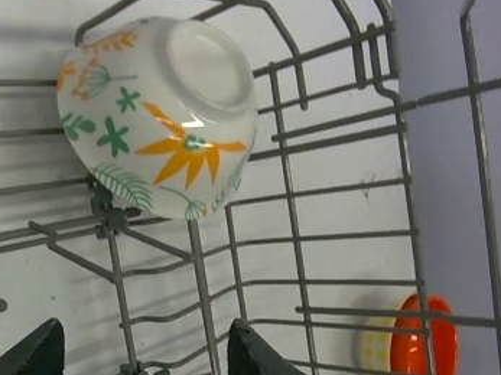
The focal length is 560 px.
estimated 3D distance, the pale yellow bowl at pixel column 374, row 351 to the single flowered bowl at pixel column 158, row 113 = 37.2 cm.
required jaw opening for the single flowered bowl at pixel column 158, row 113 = 10.7 cm.
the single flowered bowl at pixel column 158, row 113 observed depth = 26.6 cm.
